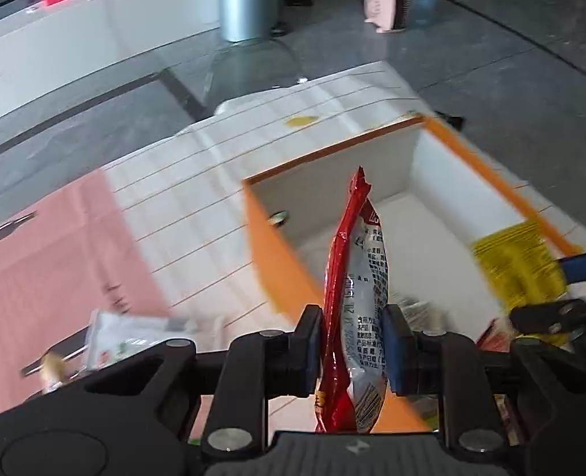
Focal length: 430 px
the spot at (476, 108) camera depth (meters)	1.38
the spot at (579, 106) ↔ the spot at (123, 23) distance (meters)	1.94
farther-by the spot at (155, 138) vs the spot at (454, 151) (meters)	0.85
